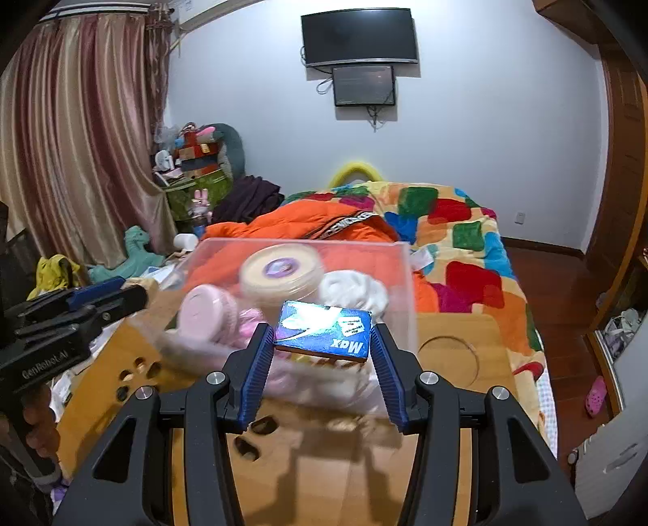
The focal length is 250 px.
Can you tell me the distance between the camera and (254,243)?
294 millimetres

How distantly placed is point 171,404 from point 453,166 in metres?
1.835

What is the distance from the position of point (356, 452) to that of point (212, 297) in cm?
17.3

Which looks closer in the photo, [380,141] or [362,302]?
[362,302]

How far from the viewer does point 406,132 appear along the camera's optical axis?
1406 mm

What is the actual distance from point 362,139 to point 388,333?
5.568 feet

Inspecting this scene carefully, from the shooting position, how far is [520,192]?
1.343 metres

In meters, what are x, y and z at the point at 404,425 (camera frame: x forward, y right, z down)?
(0.061, 0.026, 0.047)

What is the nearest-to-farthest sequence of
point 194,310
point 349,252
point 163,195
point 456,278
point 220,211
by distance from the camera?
1. point 194,310
2. point 349,252
3. point 456,278
4. point 220,211
5. point 163,195

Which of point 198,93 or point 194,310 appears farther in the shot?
point 198,93

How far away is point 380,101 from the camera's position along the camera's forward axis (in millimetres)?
1277

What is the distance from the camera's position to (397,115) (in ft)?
4.447

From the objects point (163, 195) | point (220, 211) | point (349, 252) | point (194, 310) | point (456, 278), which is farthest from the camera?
point (163, 195)

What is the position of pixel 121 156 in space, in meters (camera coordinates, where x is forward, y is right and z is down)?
(1.268, -1.448, -0.824)

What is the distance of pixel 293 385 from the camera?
0.168m

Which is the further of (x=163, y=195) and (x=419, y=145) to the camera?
(x=163, y=195)

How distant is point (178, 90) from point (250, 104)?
0.797 m

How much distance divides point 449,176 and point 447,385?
70.47 inches

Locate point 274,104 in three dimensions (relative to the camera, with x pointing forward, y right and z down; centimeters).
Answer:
(150.5, -32.2, -118.1)

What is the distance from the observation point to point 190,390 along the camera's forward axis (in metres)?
0.067

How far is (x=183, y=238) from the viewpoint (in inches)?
41.82

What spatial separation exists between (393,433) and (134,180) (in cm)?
205.5

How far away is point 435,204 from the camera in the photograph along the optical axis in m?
0.779
